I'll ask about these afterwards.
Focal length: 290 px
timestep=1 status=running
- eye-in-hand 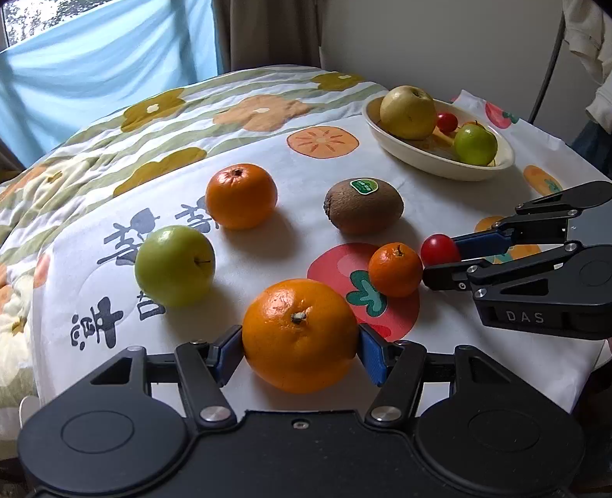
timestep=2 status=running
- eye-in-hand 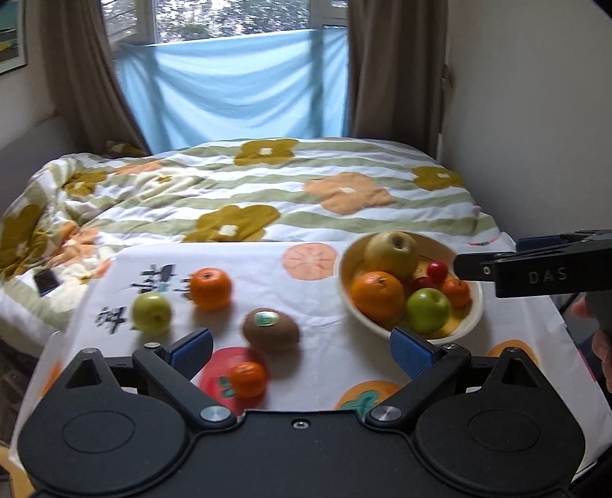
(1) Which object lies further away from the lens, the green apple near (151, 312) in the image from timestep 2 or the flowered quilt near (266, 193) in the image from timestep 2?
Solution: the flowered quilt
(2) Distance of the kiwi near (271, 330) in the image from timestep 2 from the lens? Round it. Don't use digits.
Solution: eleven inches
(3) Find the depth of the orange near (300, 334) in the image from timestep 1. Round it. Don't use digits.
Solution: five inches
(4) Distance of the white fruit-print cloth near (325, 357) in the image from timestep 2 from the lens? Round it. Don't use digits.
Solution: twelve inches
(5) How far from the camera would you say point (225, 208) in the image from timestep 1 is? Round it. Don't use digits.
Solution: eight inches
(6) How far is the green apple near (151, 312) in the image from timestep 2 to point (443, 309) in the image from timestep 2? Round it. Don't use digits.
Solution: thirteen inches
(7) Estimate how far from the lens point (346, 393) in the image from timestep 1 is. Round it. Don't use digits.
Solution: six inches
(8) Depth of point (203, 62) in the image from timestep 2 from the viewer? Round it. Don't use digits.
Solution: fifty inches
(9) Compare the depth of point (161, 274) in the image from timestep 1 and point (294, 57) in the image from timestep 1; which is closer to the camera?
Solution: point (161, 274) in the image from timestep 1
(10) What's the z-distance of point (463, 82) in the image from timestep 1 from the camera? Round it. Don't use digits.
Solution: thirty-one inches
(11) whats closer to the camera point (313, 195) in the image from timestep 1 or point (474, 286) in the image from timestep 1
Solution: point (474, 286) in the image from timestep 1
